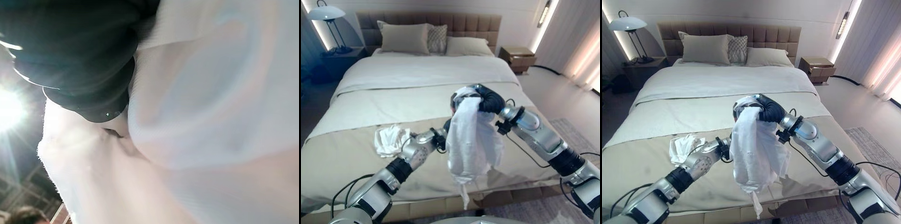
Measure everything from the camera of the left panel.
Let me know the depth of the spot at column 285, row 50.
[A] 5.9 cm [B] 8.7 cm
[B] 8.7 cm
Please tell me the depth of the spot at column 91, row 68 as seen from the camera.
[A] 13.3 cm [B] 7.6 cm
[B] 7.6 cm
What's the distance to the spot at column 194, row 15 from the camera position?
[A] 12.3 cm [B] 8.3 cm [C] 3.8 cm [D] 5.6 cm
[B] 8.3 cm
How far does the spot at column 265, row 24 lie from the point of view of this shot?
[A] 8.5 cm [B] 3.9 cm
[A] 8.5 cm
How far does the camera sit from the spot at column 183, row 5?
[A] 7.5 cm [B] 19.9 cm [C] 12.2 cm [D] 4.6 cm
[A] 7.5 cm
Please estimate how far the spot at column 285, row 50 lies from the spot at column 265, row 24.
1.8 cm
Distance of the spot at column 269, row 61 from the lens?
[A] 9.2 cm [B] 19.5 cm
[A] 9.2 cm
What distance is the spot at column 283, row 49 from the camera at?
[A] 6.1 cm [B] 8.7 cm [C] 4.2 cm
[B] 8.7 cm
